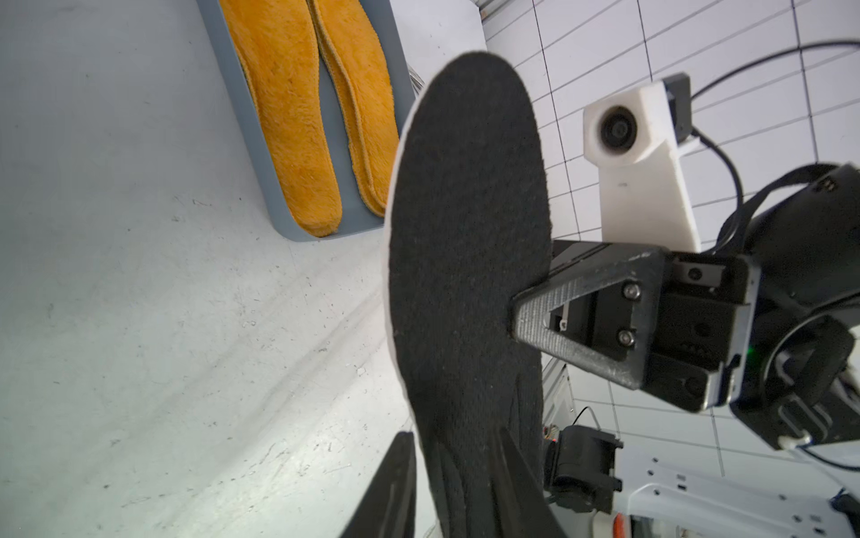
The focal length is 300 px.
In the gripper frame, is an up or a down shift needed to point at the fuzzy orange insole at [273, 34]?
up
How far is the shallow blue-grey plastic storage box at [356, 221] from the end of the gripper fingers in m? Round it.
0.25
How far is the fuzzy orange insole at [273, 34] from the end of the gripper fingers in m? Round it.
0.30
